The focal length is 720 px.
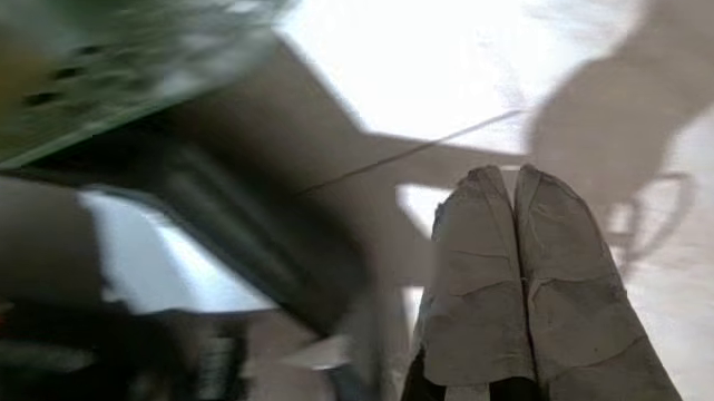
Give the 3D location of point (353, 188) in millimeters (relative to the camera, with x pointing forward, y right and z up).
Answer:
(686, -2, 11)

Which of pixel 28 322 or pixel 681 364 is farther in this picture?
pixel 681 364

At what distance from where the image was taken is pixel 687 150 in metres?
0.605

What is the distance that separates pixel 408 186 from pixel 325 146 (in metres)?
0.084

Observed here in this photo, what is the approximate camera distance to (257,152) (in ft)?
2.242

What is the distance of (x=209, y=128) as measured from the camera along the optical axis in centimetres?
68.0

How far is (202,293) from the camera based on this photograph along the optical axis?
1.564 feet

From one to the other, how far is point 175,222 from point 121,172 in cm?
4.6

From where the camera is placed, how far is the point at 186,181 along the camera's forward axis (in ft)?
1.564

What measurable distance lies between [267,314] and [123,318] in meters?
0.097

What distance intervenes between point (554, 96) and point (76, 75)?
0.368 meters

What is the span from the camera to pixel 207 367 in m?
0.480

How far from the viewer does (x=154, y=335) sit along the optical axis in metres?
0.503

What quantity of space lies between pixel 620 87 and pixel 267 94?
1.007 ft

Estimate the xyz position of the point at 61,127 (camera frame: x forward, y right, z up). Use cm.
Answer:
(38.7, -14.9, 3.7)

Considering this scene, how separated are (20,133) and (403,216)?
0.371 metres

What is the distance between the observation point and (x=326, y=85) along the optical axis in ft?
2.089

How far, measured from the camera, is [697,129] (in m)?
0.593

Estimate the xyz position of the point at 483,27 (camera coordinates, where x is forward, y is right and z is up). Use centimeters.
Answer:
(58.5, 10.4, 14.2)
